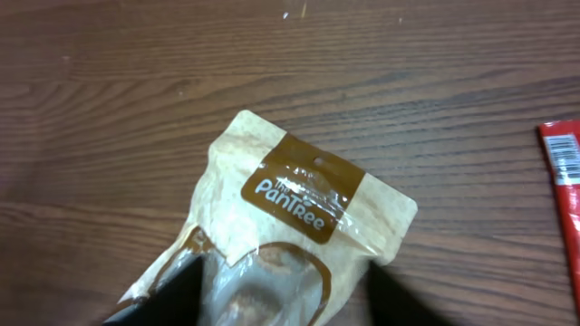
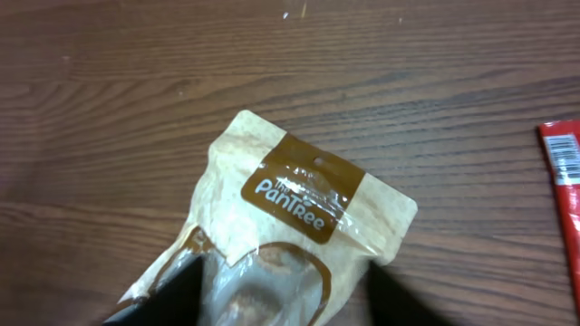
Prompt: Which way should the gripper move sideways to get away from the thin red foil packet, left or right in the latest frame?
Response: left

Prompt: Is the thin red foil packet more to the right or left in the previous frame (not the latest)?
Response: right

